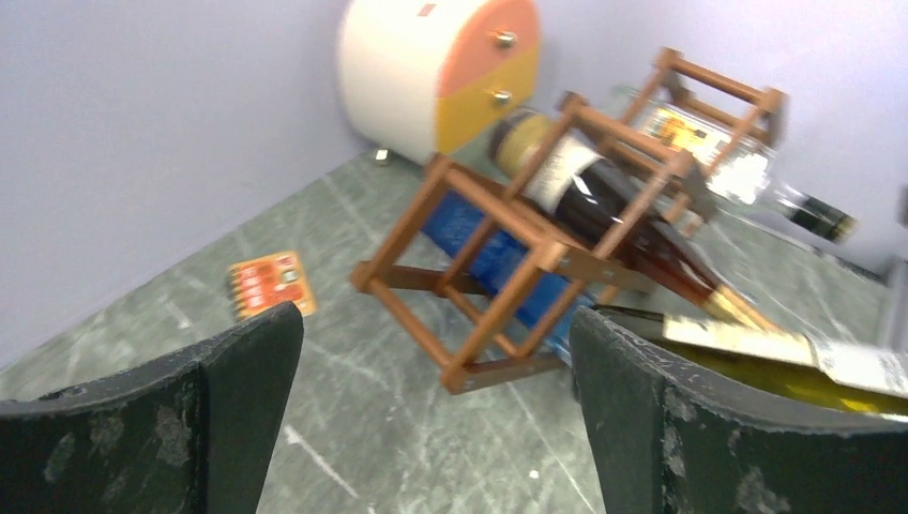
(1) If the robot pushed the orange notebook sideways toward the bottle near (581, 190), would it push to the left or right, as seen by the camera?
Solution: right
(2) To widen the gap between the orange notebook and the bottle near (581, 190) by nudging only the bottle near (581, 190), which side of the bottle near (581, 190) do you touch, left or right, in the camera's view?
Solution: left
